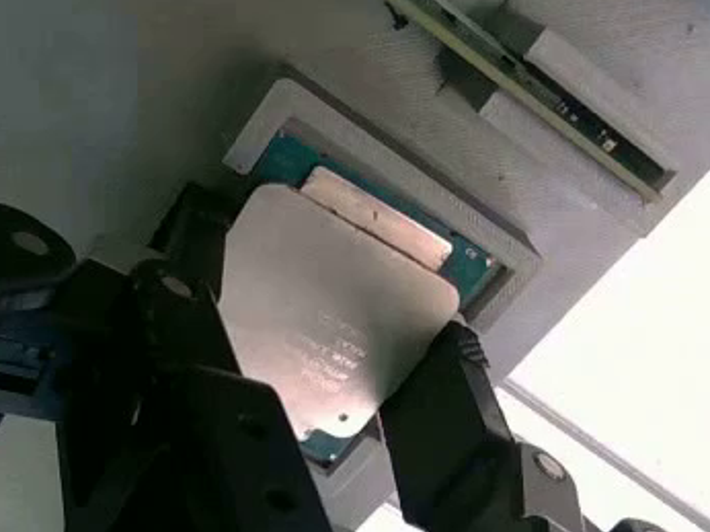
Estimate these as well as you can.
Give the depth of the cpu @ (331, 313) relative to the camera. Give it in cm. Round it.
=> 15 cm
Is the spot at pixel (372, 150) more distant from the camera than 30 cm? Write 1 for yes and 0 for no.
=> 0
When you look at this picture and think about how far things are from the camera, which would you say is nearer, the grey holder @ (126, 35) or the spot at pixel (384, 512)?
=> the grey holder @ (126, 35)
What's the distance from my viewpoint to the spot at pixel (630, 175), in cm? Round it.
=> 13 cm
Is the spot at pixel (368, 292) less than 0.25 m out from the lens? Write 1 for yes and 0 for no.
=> 1
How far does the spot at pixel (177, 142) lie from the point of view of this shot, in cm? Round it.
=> 15 cm
